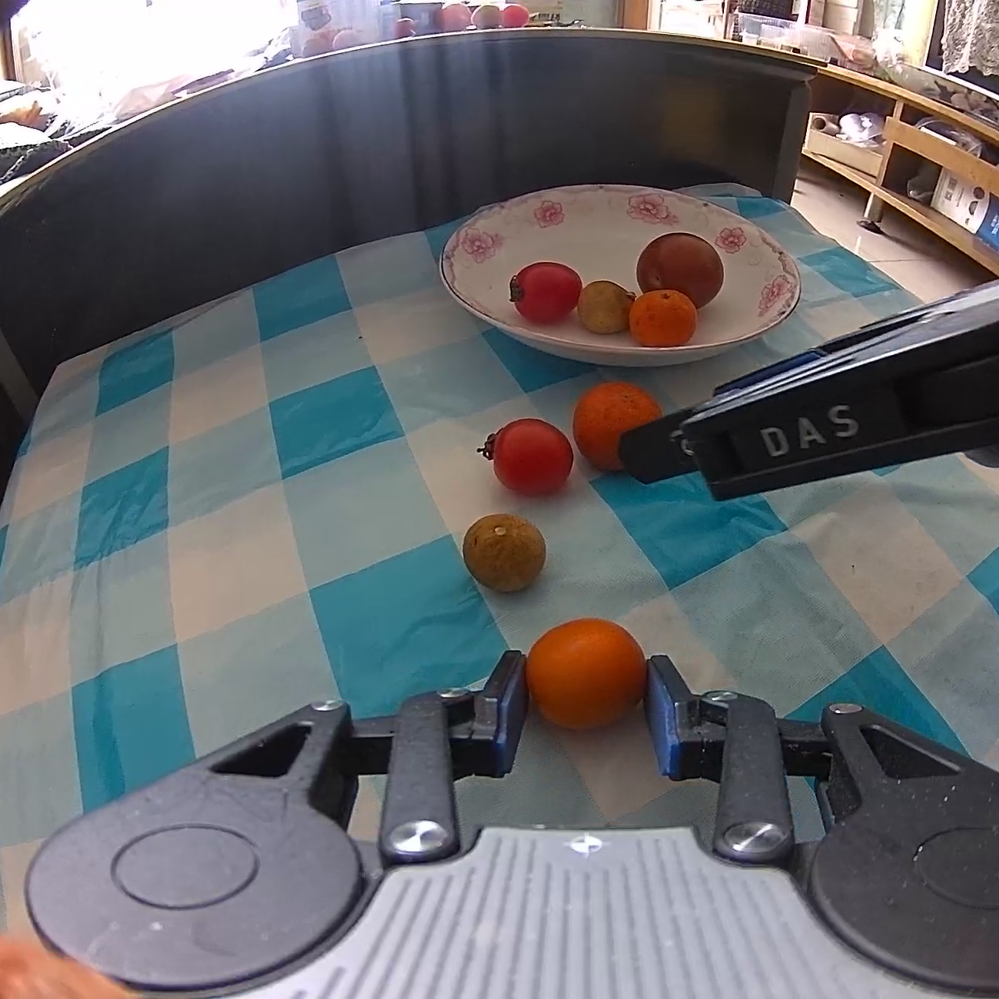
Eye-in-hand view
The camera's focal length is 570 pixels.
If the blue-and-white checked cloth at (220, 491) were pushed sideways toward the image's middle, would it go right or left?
right
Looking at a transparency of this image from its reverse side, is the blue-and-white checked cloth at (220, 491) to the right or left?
right
